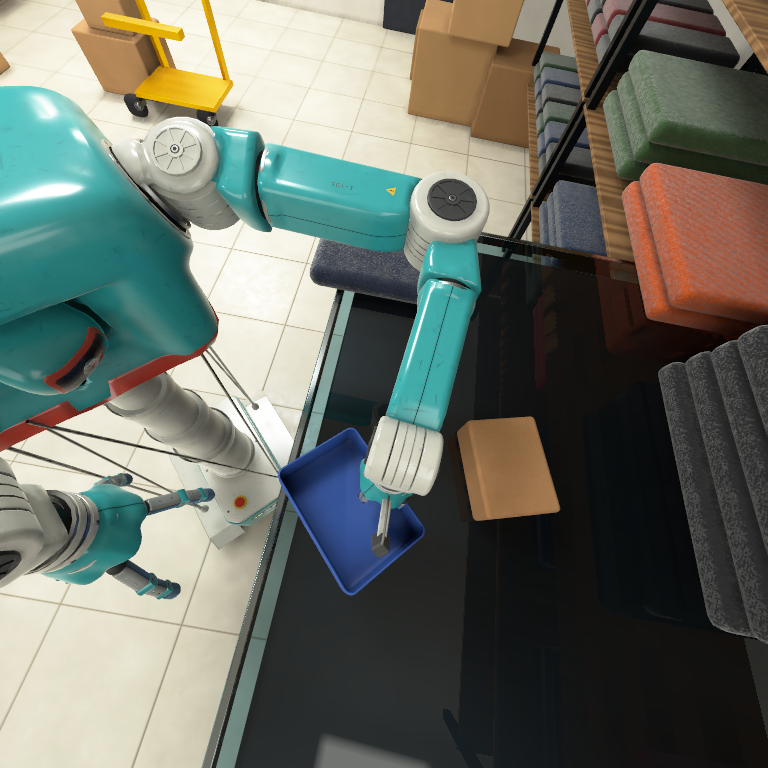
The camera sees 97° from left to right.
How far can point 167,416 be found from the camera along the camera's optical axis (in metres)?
0.748

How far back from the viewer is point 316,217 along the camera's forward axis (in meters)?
0.410

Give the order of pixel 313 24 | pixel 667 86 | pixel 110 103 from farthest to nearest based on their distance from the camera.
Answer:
pixel 313 24
pixel 110 103
pixel 667 86

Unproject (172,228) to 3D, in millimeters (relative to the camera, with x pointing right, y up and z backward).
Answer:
(-254, 187, -405)

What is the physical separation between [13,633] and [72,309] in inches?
61.35

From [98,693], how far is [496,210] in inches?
122.28

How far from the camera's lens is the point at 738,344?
622 mm

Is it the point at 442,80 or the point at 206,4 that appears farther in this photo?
the point at 442,80

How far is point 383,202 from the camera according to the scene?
389 millimetres

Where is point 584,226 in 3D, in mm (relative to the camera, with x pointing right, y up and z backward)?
(850, 667, -1429)

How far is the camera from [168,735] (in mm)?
1121

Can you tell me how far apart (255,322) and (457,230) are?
1.625 metres

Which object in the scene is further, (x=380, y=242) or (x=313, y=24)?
(x=313, y=24)

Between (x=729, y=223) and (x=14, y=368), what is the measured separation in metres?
1.458

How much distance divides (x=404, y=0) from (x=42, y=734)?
17.142 ft

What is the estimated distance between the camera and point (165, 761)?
3.595 ft

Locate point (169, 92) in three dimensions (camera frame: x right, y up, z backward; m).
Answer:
(-1.457, 1.980, -2.289)

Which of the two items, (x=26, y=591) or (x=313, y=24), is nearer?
(x=26, y=591)

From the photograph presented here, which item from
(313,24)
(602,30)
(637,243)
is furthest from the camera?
(313,24)

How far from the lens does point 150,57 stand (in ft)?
7.622

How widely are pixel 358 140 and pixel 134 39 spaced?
152.7cm

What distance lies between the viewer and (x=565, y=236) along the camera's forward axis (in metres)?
1.395

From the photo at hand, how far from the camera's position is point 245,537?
1381 millimetres
